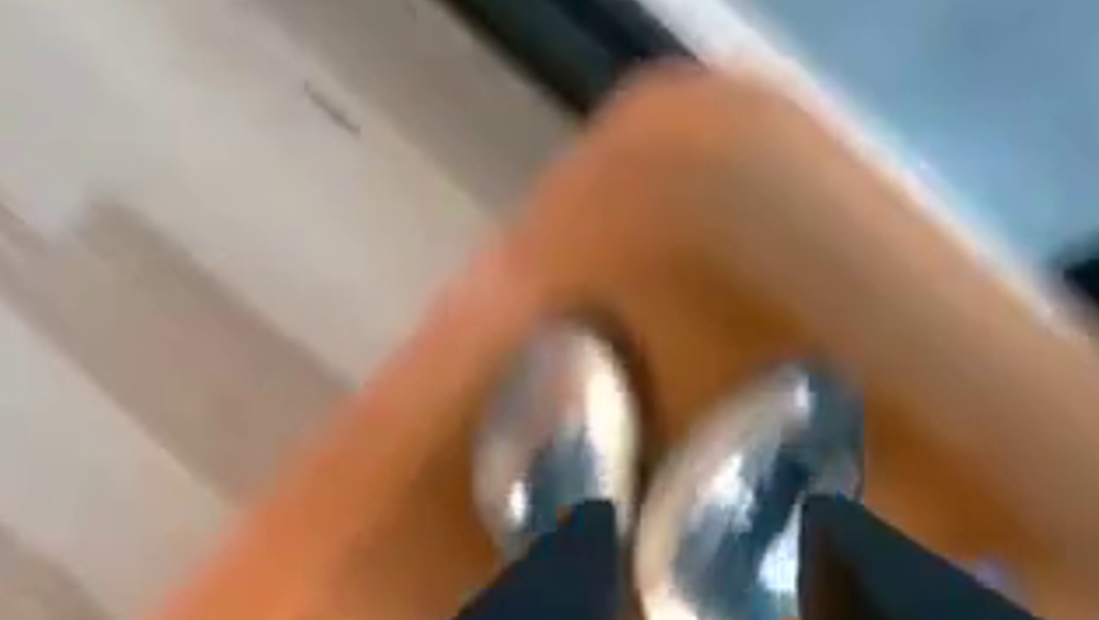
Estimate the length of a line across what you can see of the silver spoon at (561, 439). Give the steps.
Actual size ≈ 2.7 cm
Opposite edges: (477, 439), (642, 439)
Size in pixels = 642 - 477 = 165 px
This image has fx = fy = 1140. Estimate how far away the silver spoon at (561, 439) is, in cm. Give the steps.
Distance = focal length * actual size / size in pixels = 1140 * 2.7 / 165 = 18.7 cm
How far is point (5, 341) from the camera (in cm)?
19.2
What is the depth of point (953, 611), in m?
0.079
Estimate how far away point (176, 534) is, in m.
0.192
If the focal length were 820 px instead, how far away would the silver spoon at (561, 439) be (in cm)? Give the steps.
Distance = focal length * actual size / size in pixels = 820 * 2.7 / 165 = 13.4 cm
